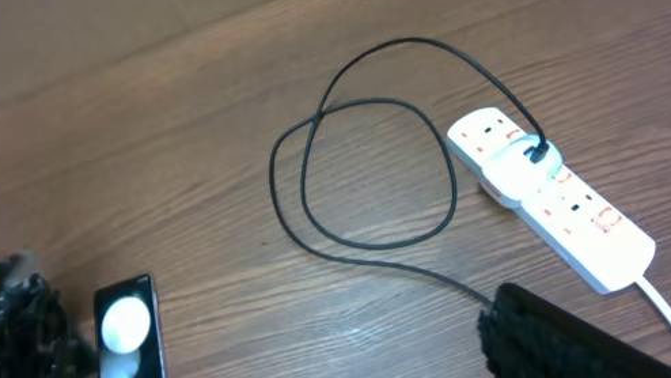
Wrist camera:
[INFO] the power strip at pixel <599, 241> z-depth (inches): 15.3
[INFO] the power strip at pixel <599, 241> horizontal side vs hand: right
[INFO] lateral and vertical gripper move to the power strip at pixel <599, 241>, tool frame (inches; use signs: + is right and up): 11.1, -6.7
